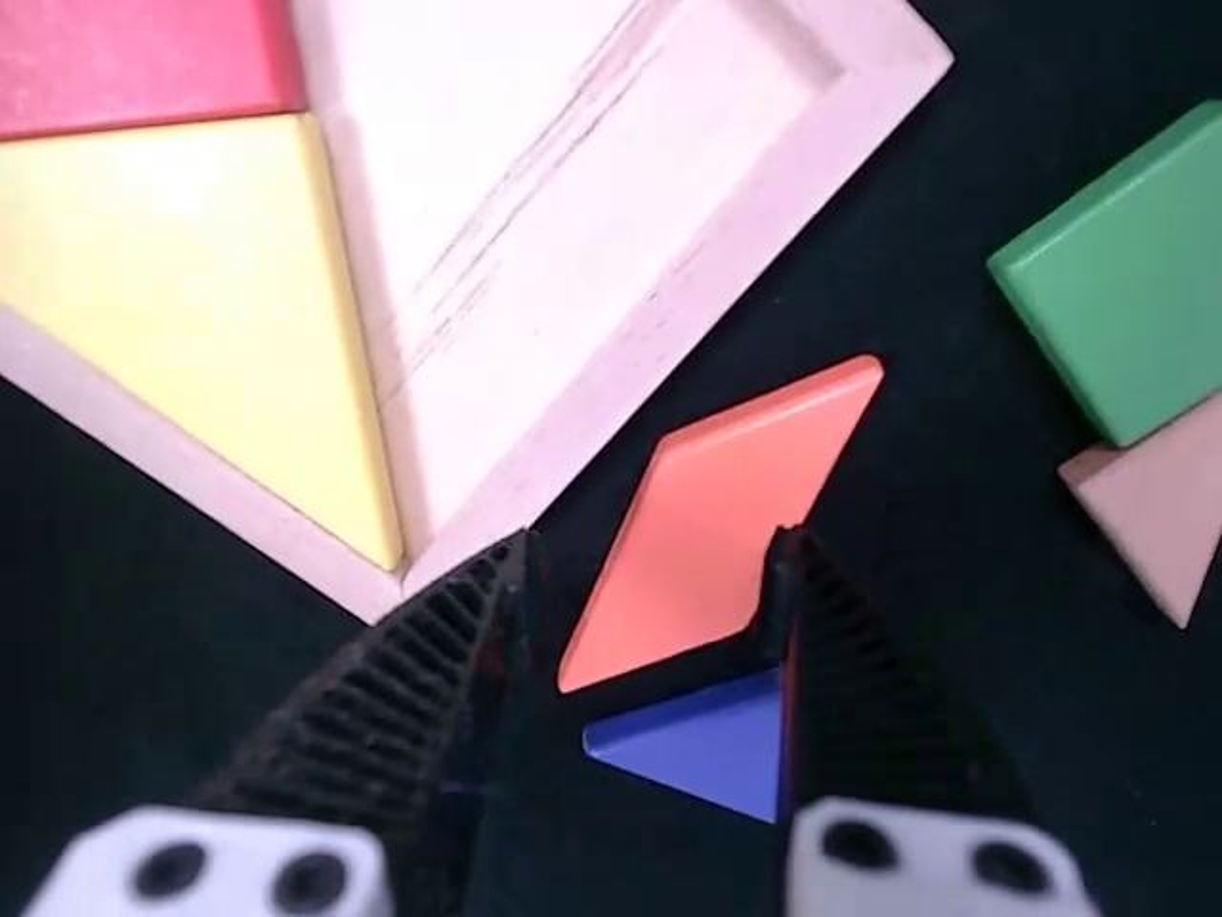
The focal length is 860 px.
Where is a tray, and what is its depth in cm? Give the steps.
Position in the image: (883, 73)
Endpoints: (298, 38), (658, 383)
Size in the image = √((658 - 298)² + (383 - 38)²) = 499 px
Real size ≈ 6.9 cm
Distance = focal length × real size / size in the image = 860 × 6.9 / 499 = 11.9 cm
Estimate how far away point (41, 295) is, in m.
0.13
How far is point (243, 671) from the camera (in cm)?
15.6
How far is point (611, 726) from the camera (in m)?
0.16
